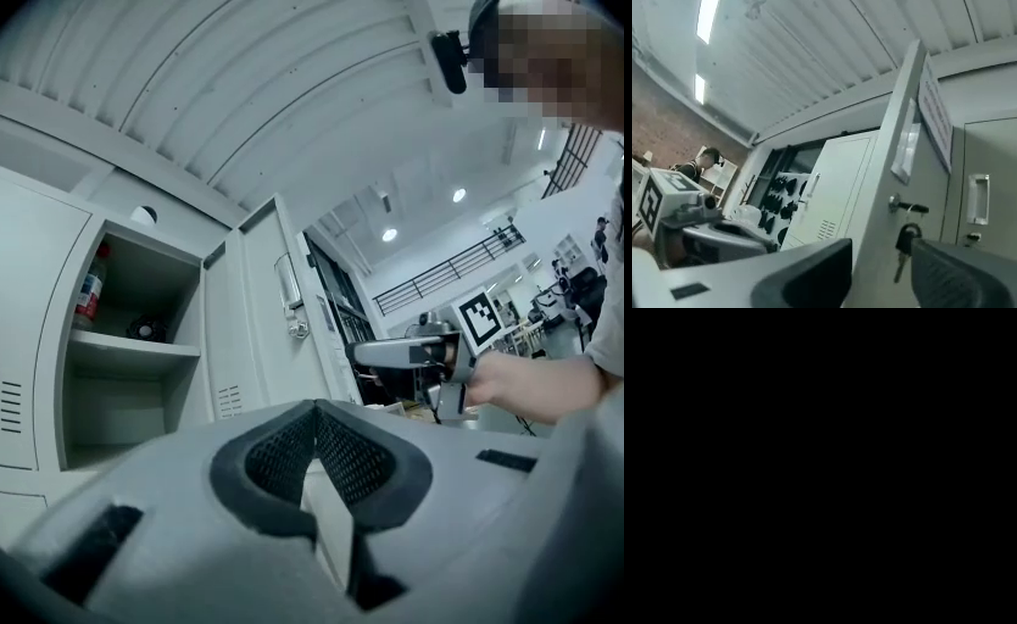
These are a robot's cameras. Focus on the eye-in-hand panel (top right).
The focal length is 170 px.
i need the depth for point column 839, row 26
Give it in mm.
1308mm
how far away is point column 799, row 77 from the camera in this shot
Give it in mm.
2161mm
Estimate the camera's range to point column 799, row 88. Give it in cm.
237.4cm
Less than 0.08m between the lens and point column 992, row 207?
nope
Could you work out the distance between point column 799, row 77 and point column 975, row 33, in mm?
1958mm
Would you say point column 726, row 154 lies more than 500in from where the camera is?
nope
